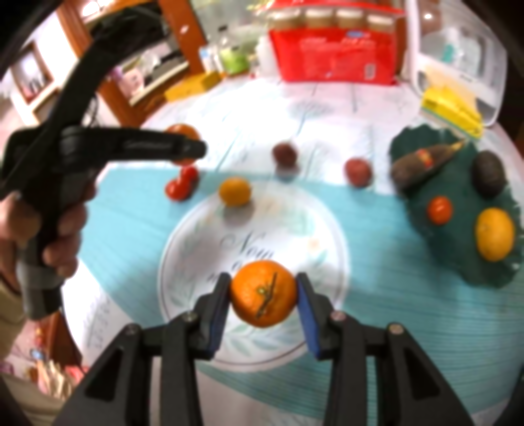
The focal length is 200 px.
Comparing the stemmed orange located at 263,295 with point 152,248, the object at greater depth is point 152,248.
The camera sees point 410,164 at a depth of 142 mm.
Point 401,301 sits 133 mm from the camera.
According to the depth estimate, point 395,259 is 153 mm from the camera.
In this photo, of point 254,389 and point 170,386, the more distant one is point 254,389.
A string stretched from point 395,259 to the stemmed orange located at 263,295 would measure 132 mm.
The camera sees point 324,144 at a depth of 249 mm.
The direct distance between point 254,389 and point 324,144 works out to 291 mm.
